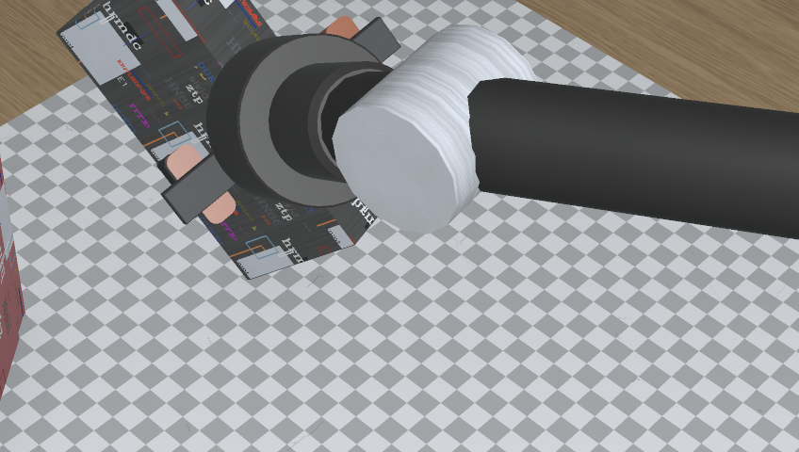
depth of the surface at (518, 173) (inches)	23.1
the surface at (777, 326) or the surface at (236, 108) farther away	surface at (777, 326)
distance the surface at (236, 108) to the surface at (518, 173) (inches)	6.9
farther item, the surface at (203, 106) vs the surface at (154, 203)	surface at (154, 203)
